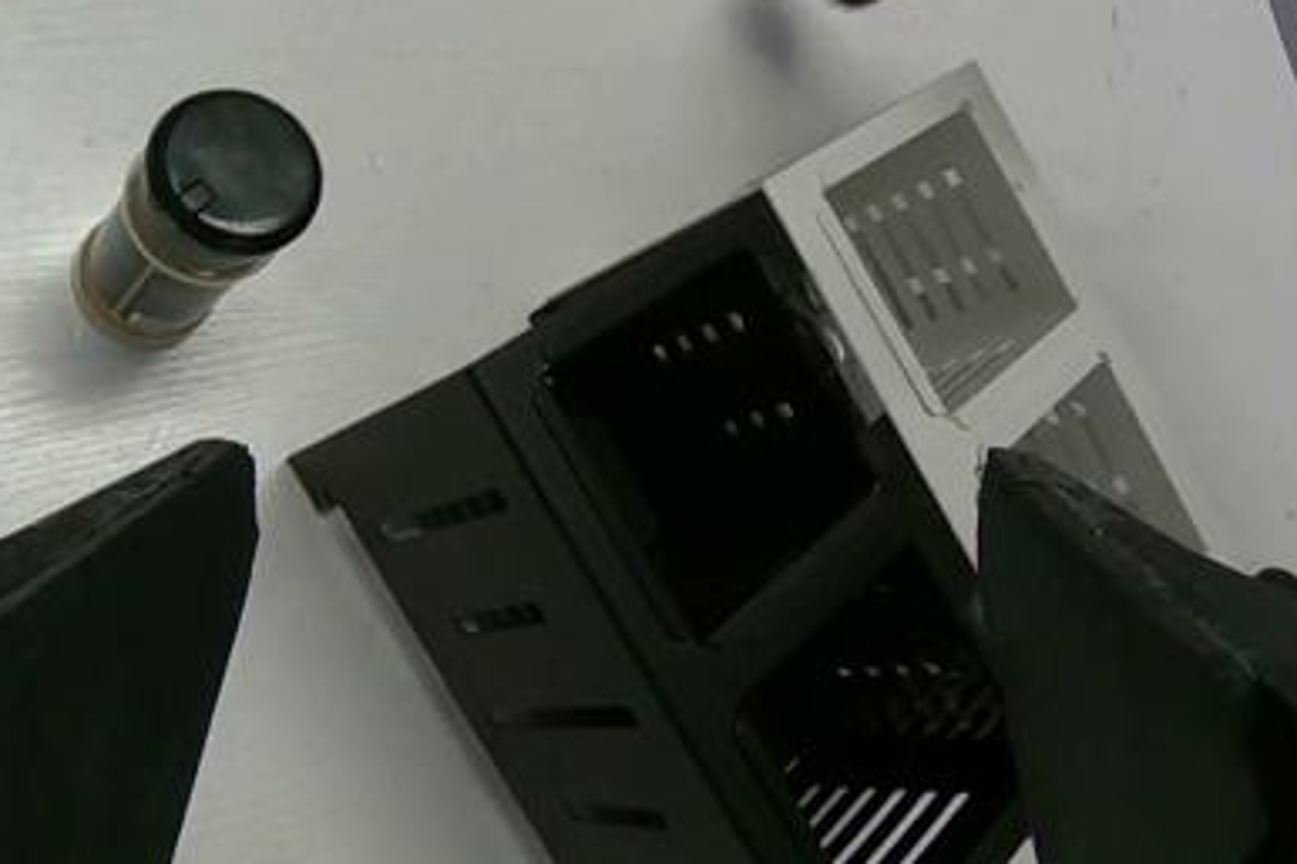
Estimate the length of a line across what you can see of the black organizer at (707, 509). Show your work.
Physical size ≈ 14.7 cm
Edges: (513, 787), (945, 528)
Size in the image = √((945 − 513)² + (787 − 528)²) = 504 px
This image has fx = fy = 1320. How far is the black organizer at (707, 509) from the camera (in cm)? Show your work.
Depth = focal length × physical size ÷ size in the image = 1320 × 14.7 ÷ 504 = 38.5 cm
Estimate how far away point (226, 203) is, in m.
0.303
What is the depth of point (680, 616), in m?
0.312
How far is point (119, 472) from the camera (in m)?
0.376
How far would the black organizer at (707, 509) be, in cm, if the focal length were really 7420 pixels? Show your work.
Depth = focal length × physical size ÷ size in the image = 7420 × 14.7 ÷ 504 = 216.4 cm
